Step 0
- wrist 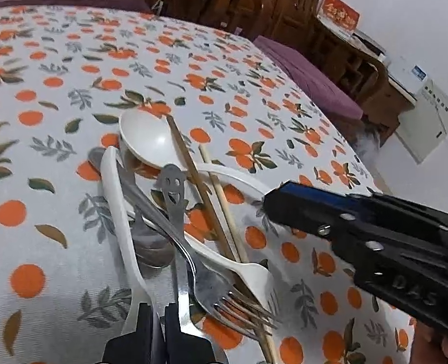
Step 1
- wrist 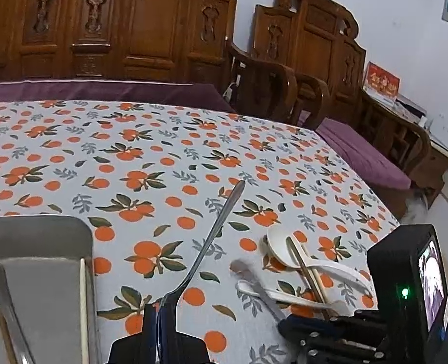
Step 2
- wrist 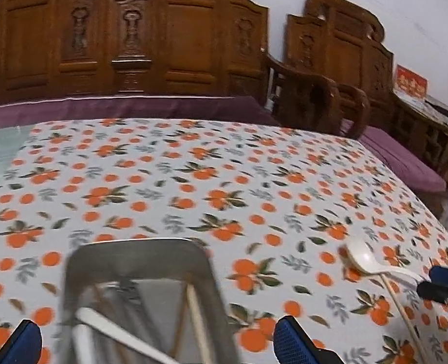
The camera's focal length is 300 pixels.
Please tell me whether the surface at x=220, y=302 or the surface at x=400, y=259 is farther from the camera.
surface at x=400, y=259
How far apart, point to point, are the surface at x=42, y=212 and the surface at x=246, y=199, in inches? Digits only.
11.1
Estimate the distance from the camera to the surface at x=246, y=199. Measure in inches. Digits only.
17.2
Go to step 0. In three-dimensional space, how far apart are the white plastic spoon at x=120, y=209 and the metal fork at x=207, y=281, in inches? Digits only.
2.8
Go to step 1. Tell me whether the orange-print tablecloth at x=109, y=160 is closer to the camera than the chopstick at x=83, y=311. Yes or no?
no
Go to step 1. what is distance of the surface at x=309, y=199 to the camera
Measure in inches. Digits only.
19.1
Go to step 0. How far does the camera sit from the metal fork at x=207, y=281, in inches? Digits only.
6.8
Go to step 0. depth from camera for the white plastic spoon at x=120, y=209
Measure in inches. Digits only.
6.9
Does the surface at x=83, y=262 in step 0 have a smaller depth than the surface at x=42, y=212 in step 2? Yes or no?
yes
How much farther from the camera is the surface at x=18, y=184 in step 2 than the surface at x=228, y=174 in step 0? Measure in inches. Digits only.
4.8
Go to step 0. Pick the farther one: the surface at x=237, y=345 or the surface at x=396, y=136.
surface at x=396, y=136
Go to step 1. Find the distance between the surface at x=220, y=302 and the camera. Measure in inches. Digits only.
10.5
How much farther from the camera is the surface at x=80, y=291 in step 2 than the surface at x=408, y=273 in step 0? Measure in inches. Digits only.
5.5
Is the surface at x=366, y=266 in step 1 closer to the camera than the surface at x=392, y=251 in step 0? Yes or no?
no
